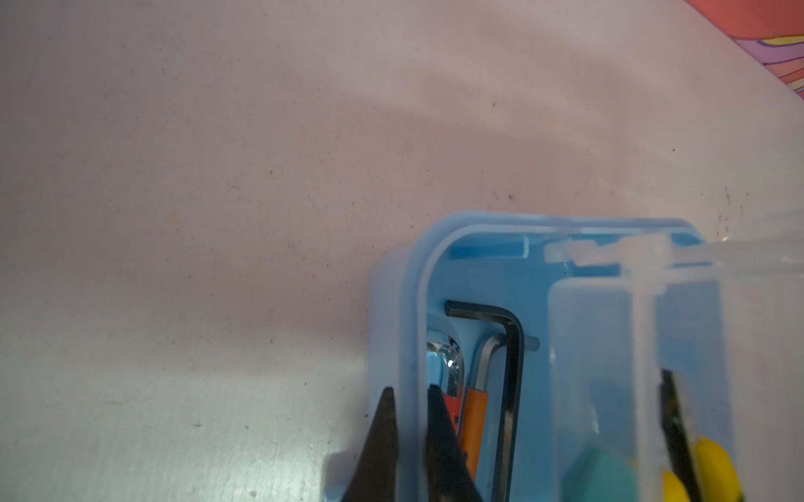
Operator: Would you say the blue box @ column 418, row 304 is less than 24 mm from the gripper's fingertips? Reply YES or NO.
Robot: NO
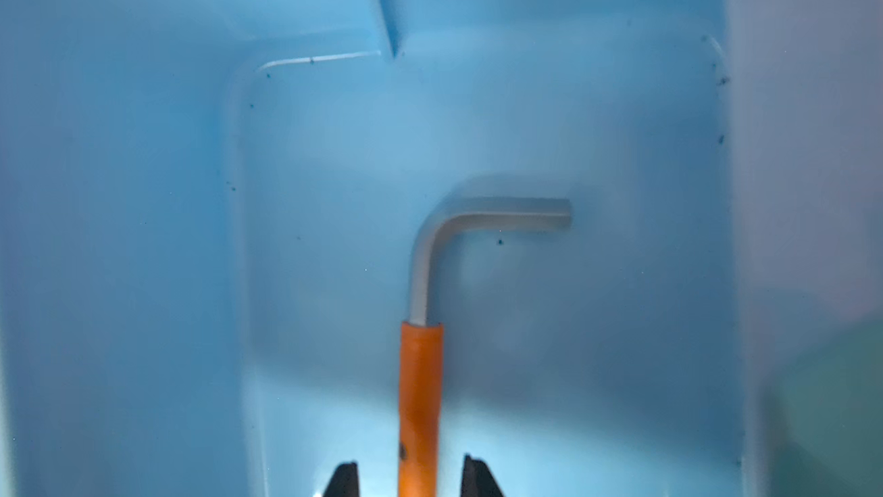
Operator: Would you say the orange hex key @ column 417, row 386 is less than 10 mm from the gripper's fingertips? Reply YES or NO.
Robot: NO
